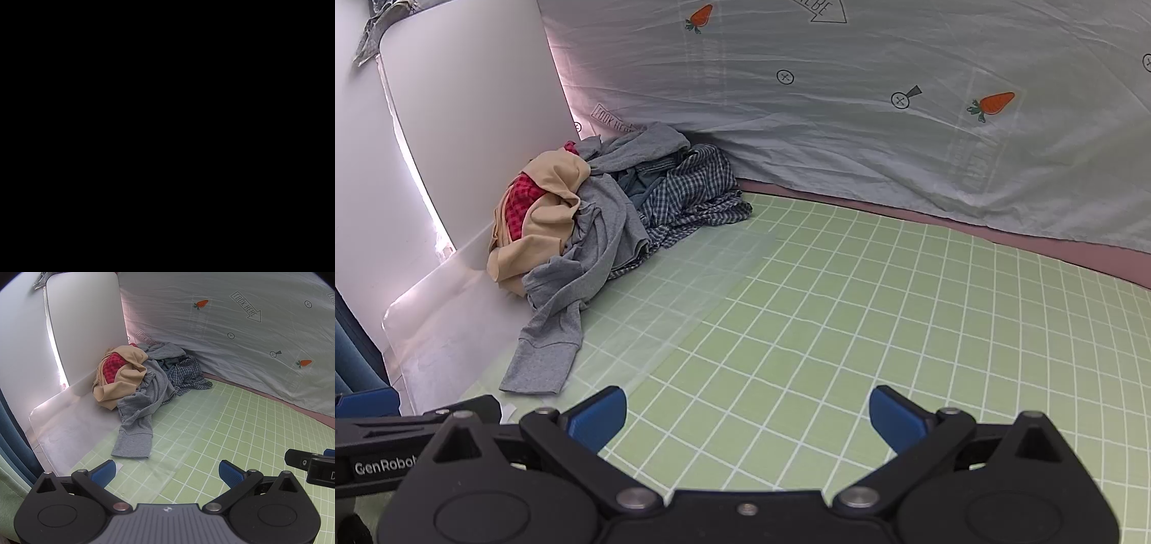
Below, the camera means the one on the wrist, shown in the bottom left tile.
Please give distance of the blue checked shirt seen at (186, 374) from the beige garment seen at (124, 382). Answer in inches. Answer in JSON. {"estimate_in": 10.6}
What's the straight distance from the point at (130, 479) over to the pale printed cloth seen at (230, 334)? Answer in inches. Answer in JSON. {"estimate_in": 25.2}
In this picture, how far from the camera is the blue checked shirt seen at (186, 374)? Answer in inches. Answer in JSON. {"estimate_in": 24.6}
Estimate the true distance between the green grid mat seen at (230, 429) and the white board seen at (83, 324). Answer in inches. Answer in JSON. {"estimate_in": 27.7}
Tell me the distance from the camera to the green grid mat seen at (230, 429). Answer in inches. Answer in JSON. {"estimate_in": 17.4}
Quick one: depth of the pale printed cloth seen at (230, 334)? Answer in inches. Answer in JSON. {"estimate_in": 21.1}
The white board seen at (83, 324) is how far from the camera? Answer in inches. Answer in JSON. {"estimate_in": 19.5}
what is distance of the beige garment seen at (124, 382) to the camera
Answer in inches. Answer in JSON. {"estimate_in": 19.2}
